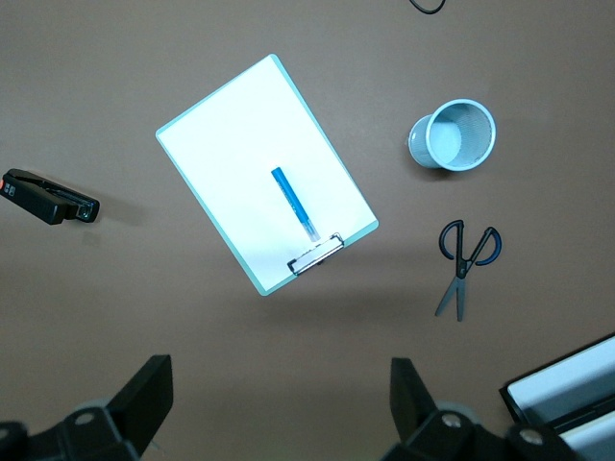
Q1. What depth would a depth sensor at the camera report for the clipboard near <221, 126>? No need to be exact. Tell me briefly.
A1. Somewhere near 0.57 metres.

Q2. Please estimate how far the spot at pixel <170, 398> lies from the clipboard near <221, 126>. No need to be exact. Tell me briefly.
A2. Somewhere around 0.48 metres.

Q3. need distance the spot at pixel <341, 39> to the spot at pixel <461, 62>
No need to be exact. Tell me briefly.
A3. approx 0.18 metres

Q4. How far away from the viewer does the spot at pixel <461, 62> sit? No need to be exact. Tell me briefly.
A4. Somewhere near 0.55 metres.

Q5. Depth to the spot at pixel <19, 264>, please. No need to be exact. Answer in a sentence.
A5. The spot at pixel <19, 264> sits about 0.60 metres away.

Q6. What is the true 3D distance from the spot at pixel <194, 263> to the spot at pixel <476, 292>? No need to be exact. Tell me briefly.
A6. Somewhere around 0.45 metres.

